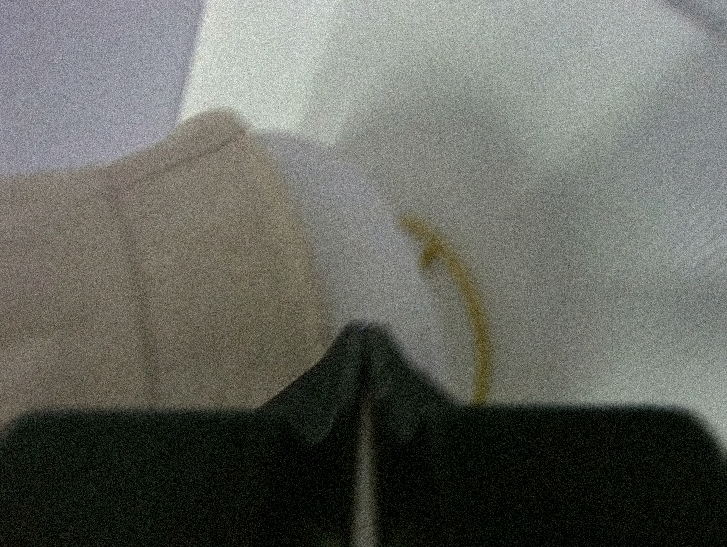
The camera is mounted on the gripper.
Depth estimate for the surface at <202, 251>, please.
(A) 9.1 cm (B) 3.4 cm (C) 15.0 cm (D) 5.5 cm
C

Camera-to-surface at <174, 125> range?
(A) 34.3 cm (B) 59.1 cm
B

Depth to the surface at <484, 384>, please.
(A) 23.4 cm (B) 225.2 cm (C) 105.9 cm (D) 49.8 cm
A

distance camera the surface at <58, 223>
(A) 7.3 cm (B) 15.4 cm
B

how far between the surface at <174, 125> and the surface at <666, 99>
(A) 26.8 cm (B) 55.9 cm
B

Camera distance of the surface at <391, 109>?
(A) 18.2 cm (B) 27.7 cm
B

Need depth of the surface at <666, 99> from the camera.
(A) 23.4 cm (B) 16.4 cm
B

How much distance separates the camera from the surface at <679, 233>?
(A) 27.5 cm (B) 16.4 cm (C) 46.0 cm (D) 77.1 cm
B

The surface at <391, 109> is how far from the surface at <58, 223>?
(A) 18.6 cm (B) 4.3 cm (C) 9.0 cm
A

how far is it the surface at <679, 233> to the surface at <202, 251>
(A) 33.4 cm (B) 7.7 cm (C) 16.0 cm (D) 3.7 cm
C

